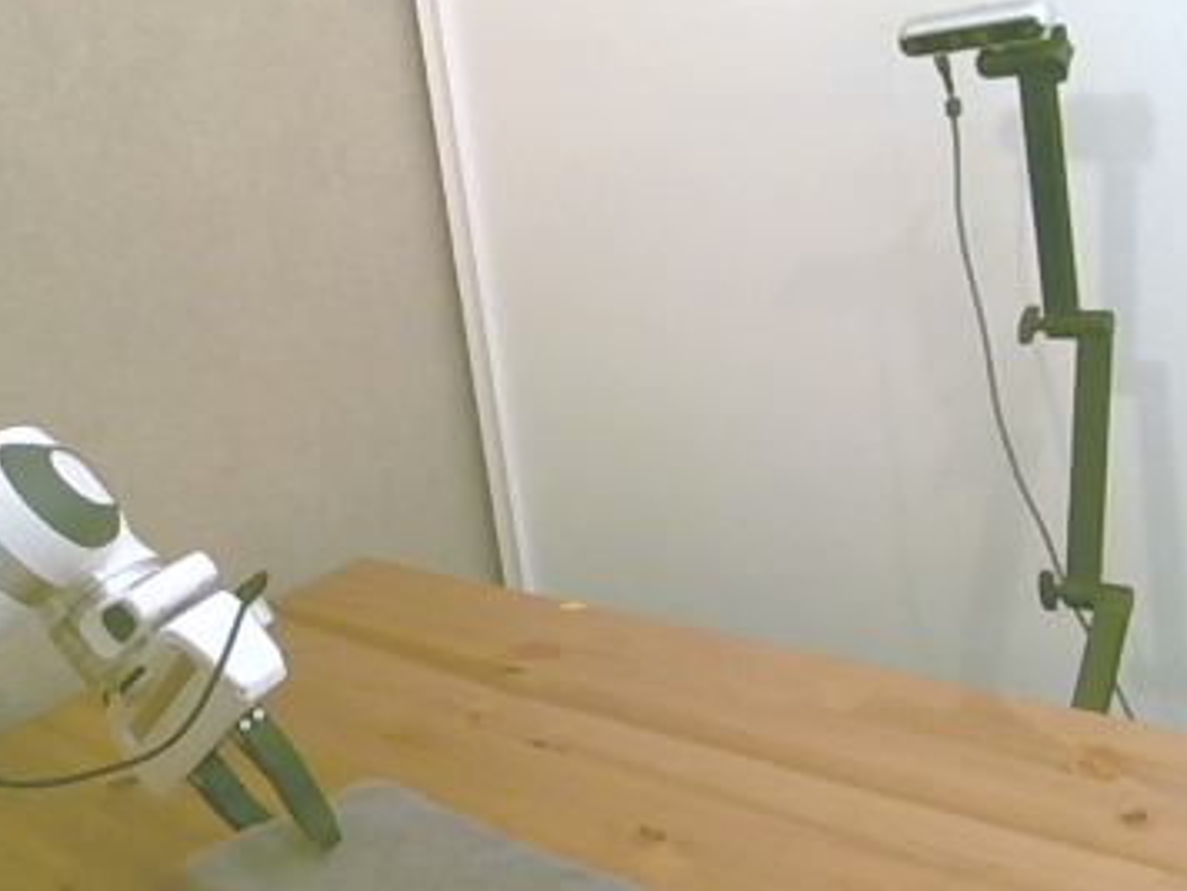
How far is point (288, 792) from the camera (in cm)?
83.5
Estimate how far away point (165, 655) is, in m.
0.84
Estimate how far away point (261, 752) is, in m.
0.83
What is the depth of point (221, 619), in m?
0.82
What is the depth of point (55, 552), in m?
0.78
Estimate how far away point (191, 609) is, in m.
0.82
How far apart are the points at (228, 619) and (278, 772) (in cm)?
10.3
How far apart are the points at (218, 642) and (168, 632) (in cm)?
3.3
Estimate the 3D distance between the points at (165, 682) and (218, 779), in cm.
8.7
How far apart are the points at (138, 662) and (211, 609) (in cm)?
7.7
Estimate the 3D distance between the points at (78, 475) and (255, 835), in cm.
27.4
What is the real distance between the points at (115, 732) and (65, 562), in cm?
19.5
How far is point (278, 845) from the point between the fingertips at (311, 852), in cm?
3.9
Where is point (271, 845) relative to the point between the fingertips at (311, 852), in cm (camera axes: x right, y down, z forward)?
-3.2, 0.4, 2.5
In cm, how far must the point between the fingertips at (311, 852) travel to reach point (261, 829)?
4.8
